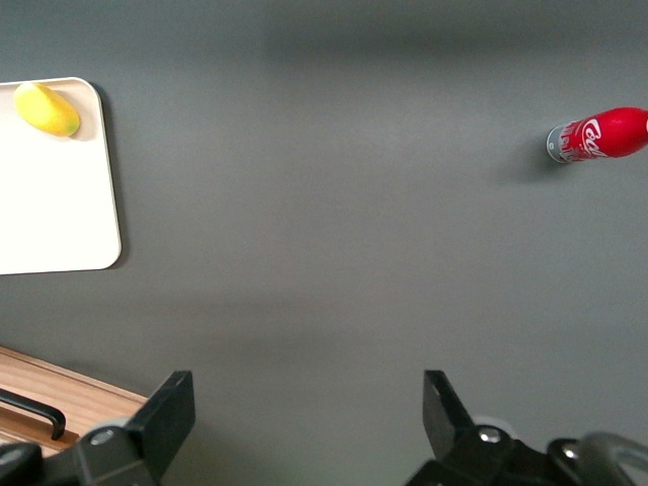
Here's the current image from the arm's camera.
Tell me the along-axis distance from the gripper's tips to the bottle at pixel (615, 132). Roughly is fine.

It's 26 cm.

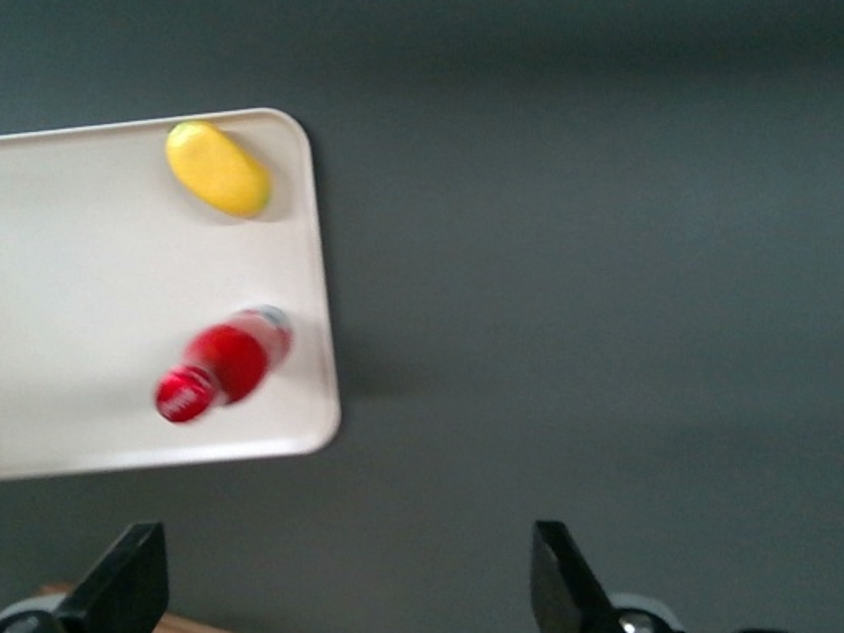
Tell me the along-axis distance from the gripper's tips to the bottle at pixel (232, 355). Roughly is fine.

It's 22 cm.

